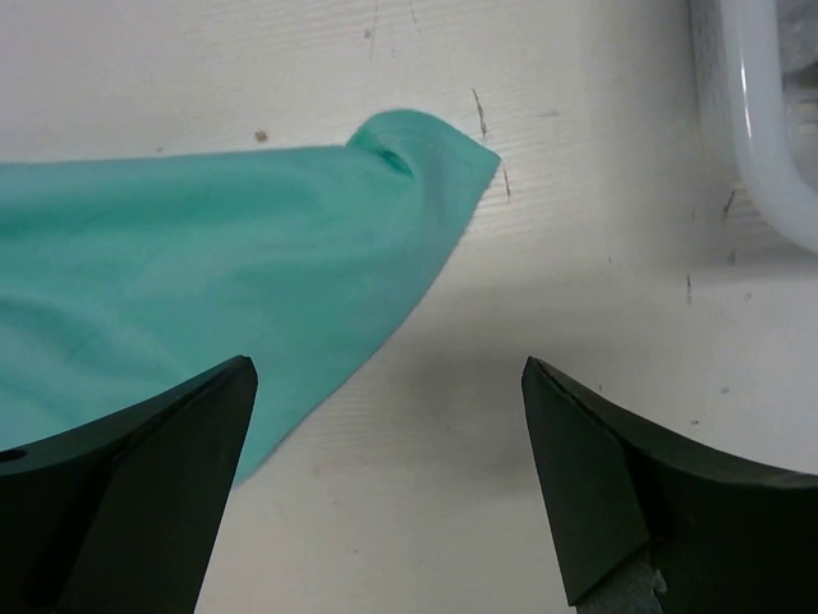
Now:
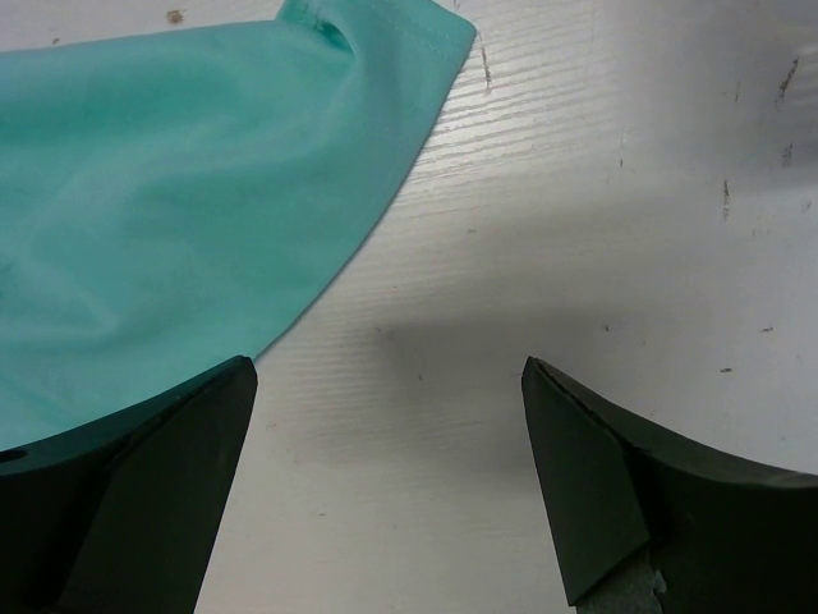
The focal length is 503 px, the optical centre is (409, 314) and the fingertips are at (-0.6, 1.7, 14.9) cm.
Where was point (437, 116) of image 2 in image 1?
[469, 220]
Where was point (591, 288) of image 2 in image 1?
[586, 353]
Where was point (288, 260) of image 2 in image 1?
[344, 330]
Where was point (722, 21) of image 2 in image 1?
[680, 162]
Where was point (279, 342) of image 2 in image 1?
[330, 397]
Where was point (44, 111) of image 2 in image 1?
[146, 205]
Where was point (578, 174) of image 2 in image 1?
[576, 267]
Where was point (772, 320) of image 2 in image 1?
[728, 382]
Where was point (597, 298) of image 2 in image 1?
[591, 361]
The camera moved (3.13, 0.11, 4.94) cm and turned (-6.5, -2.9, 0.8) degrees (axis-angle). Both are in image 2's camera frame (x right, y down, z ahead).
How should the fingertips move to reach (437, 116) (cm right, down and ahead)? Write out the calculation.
Match in image 1: (469, 220)
Lens distortion: small
With the camera's turn undone = (469, 220) rotated by (6.5, 2.9, -0.8) degrees = (495, 157)
Disparity in x = 495 − 437 = 58 px
Pixels from centre = 495 − 409 = 86 px
Depth = (focal length × move right − pixels from centre × move ahead) / disparity = (503 × 3.13 − 86 × 4.94) / 58 = (1574.39 − 424.84) / 58 = 1149.55 / 58 = 19.8 cm
Right of the camera = (x − centre x) × depth / focal length = (437 − 409) × 19.8 / 503 = 1.1 cm
Down from the camera = (y − centre y) × depth / focal length = (116 − 314) × 19.8 / 503 = -7.8 cm
Offset = (right, down, depth) − fingertips = (1.1, -7.8, 19.8) − (-0.6, 1.7, 14.9) = (1.7, -9.5, 4.9) cm
Between the fingers? no
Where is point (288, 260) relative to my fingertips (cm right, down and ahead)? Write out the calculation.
Match in image 1: (344, 330)
Lens distortion: small
With the camera's turn undone = (344, 330) rotated by (6.5, 2.9, -0.8) degrees = (369, 274)
Disparity in x = 369 − 288 = 81 px
Pixels from centre = 369 − 409 = -40 px
Depth = (focal length × move right − pixels from centre × move ahead) / disparity = (503 × 3.13 − (-40) × 4.94) / 81 = (1574.39 − (-197.6)) / 81 = 1771.99 / 81 = 21.9 cm
Right of the camera = (x − centre x) × depth / focal length = (288 − 409) × 21.9 / 503 = -5.3 cm
Down from the camera = (y − centre y) × depth / focal length = (260 − 314) × 21.9 / 503 = -2.4 cm
Offset = (right, down, depth) − fingertips = (-5.3, -2.4, 21.9) − (-0.6, 1.7, 14.9) = (-4.7, -4.1, 7.0) cm
Between the fingers? no
